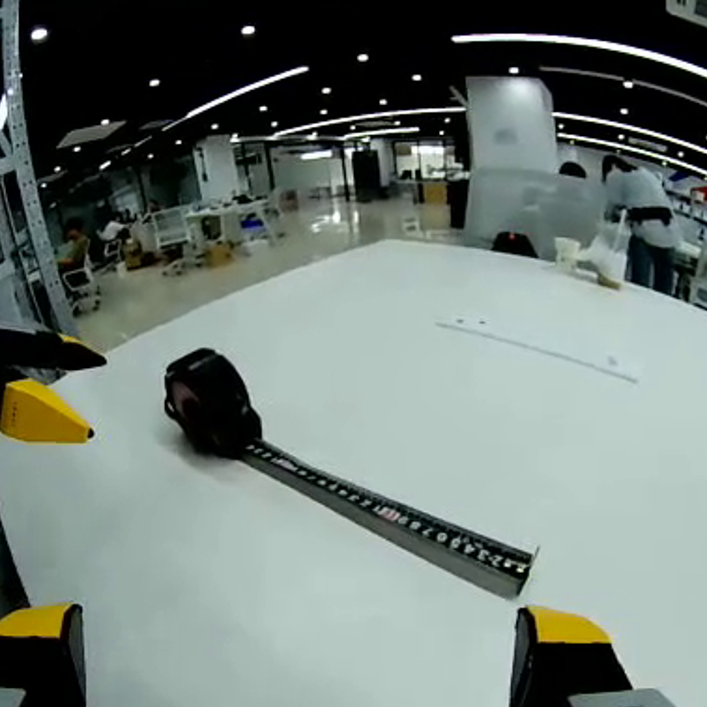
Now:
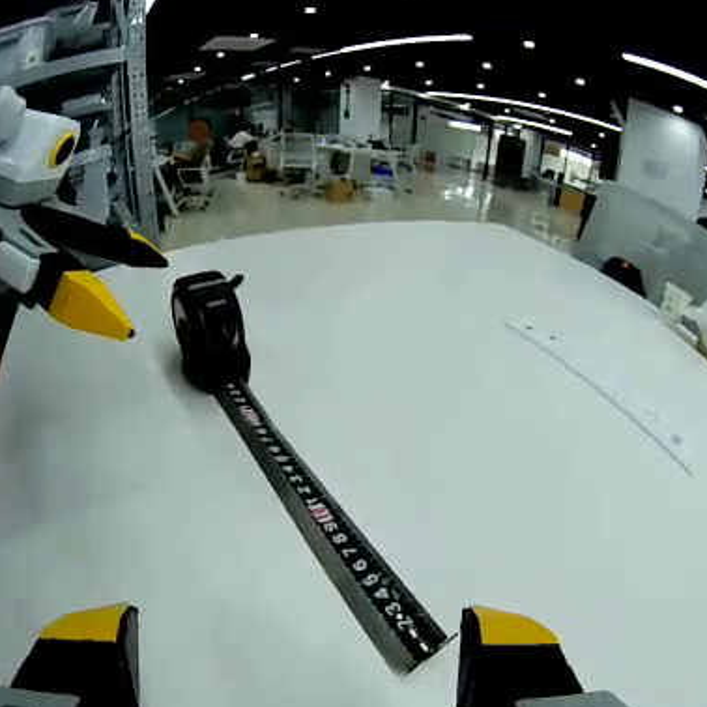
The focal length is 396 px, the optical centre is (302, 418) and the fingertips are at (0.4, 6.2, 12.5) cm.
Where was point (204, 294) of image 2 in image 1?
[208, 370]
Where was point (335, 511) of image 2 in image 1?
[399, 508]
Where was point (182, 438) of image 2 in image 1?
[234, 504]
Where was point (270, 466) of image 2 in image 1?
[328, 499]
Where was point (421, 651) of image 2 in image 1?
[520, 573]
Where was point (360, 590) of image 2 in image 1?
[452, 554]
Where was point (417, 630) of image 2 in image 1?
[509, 560]
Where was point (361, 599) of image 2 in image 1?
[455, 560]
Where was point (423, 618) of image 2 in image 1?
[508, 551]
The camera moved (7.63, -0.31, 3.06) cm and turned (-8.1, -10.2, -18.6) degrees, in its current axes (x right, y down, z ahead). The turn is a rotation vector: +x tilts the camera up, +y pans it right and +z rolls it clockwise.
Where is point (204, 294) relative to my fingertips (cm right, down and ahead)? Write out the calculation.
Same point in image 1: (208, 370)
Lens distortion: small
Without the rotation = (208, 370) rotated by (8.1, 10.2, 18.6) degrees = (307, 298)
Disparity in x = 307 - 204 = 103 px
Pixels from centre = 307 - 302 = 5 px
Depth = (focal length * move right - pixels from centre * move ahead) / disparity = (396 * 7.63 - 5 * 3.06) / 103 = (3021.48 - 15.3) / 103 = 3006.18 / 103 = 29.2 cm
Right of the camera: about -7.6 cm
Down from the camera: about -9.6 cm
Offset = (right, down, depth) - fingertips = (-7.6, -9.6, 29.2) - (0.4, 6.2, 12.5) = (-8.0, -15.8, 16.7) cm
Would closing now pinch that exact spot? no
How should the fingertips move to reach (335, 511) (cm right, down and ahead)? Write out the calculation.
Same point in image 1: (399, 508)
Lens distortion: small
Without the rotation = (399, 508) rotated by (8.1, 10.2, 18.6) degrees = (446, 493)
Disparity in x = 446 - 335 = 111 px
Pixels from centre = 446 - 302 = 144 px
Depth = (focal length * move right - pixels from centre * move ahead) / disparity = (396 * 7.63 - 144 * 3.06) / 111 = (3021.48 - 440.64) / 111 = 2580.84 / 111 = 23.3 cm
Right of the camera: about 2.0 cm
Down from the camera: about 5.6 cm
Offset = (right, down, depth) - fingertips = (2.0, 5.6, 23.3) - (0.4, 6.2, 12.5) = (1.6, -0.6, 10.8) cm
Would closing now pinch that exact spot? no
